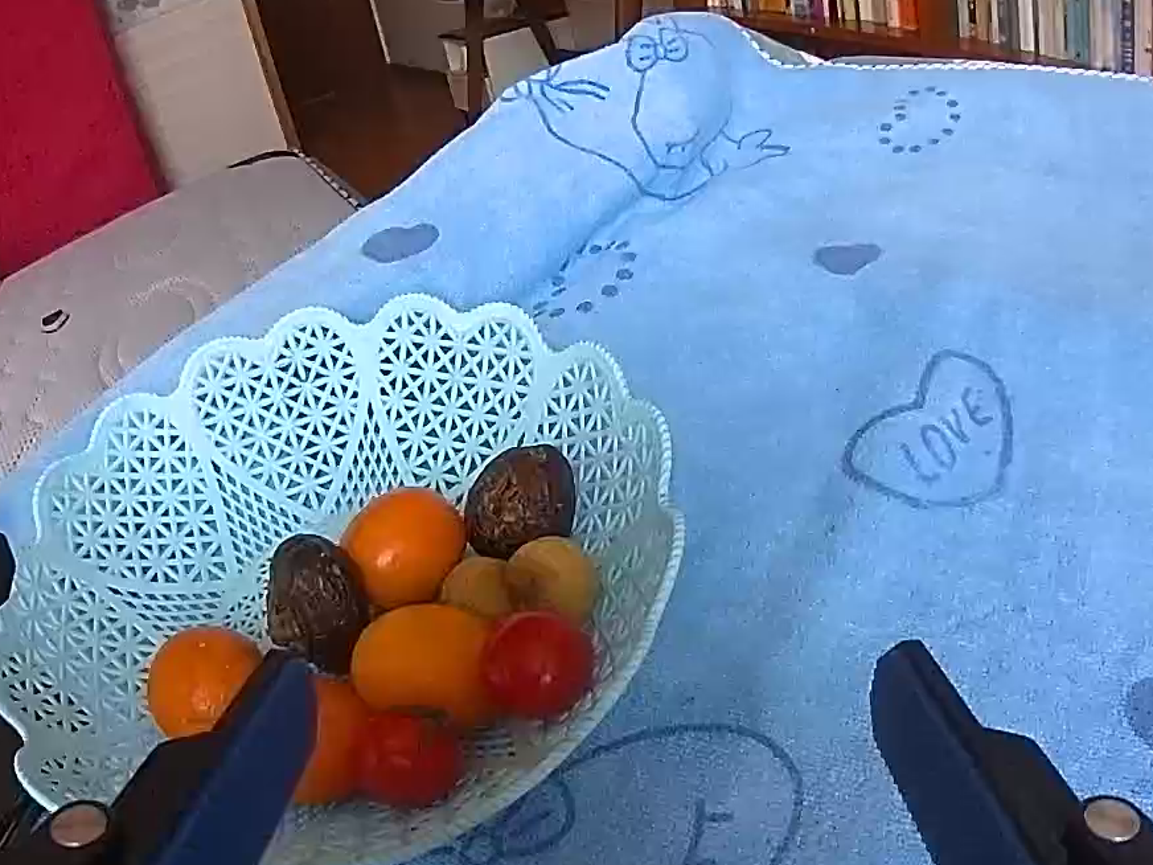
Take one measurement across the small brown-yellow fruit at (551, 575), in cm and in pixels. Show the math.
True size ~ 2.7 cm
Endpoints: (506, 562), (597, 589)
Size in pixels = sqrt((597 - 506)**2 + (589 - 562)**2) = 95 px
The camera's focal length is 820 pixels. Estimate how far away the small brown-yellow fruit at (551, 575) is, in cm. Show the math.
Depth = focal length * true size / size in pixels = 820 * 2.7 / 95 = 23.3 cm
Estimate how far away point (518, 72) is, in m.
2.968
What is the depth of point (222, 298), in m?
1.420
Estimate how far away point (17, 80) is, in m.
2.340
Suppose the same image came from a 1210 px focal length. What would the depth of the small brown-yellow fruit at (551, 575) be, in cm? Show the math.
Depth = focal length * true size / size in pixels = 1210 * 2.7 / 95 = 34.4 cm
